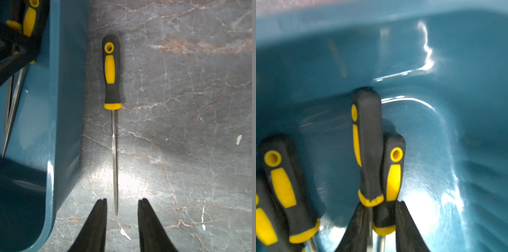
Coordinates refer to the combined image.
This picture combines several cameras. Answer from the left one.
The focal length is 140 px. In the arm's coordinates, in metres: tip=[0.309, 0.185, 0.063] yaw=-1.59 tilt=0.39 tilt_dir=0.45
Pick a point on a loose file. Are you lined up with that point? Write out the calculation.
Loose file: pixel (111, 71)
Spot straight below the gripper: (132, 169)
Error right in the image ≈ -0.018 m
Error up in the image ≈ 0.092 m
Image right, in the arm's axes = (cos(yaw), sin(yaw)) = (cos(-1.59), sin(-1.59)) = (-0.019, -1.000)
Image up, in the arm's axes = (-sin(yaw), cos(yaw)) = (1.000, -0.019)
Move = error right * image right + error up * image up = -0.018 * (-0.019, -1.000) + 0.092 * (1.000, -0.019) = (0.092, 0.016) m
Goal = tip + move = (0.309, 0.185) + (0.092, 0.016) = (0.401, 0.201) m
Distance to move = sqrt(0.092^2 + 0.016^2) = 0.093 m
Lined up (within 0.02 m)? 0.093 >= 0.02, so no
